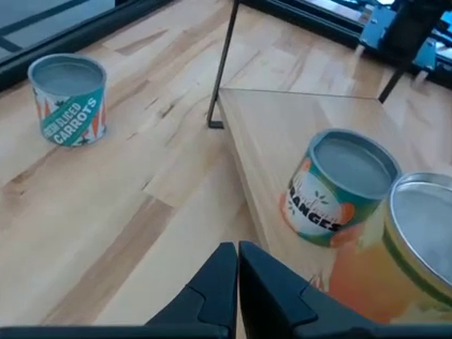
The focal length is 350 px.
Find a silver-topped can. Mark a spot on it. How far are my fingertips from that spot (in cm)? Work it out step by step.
Where the fingertips would meet: pixel (236, 257), depth ≈ 11.0 cm
Silver-topped can: pixel (68, 76), depth ≈ 30.9 cm
Ahead = object depth − fingertip depth = 30.9 − 11.0 = 19.9 cm
Right of the fingertips ≈ -13.2 cm
Down from the fingertips ≈ -12.6 cm
Straight-line distance = √(ahead² + right² + down²) = √(19.9² + (-13.2)² + (-12.6)²) = 27.0 cm
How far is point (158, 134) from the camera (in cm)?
36.0
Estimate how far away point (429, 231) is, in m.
0.144
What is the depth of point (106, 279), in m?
0.252
